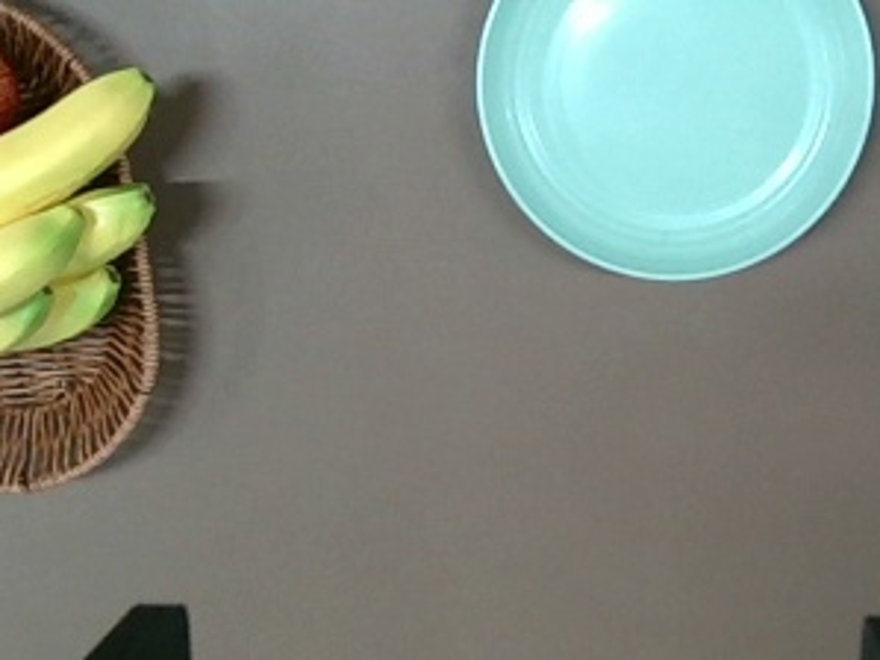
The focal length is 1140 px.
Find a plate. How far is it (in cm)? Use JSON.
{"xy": [678, 66], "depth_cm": 59.1}
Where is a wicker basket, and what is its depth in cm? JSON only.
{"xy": [16, 419], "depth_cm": 65.5}
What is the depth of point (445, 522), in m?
0.661
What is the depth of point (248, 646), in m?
0.689
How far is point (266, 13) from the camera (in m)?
0.605
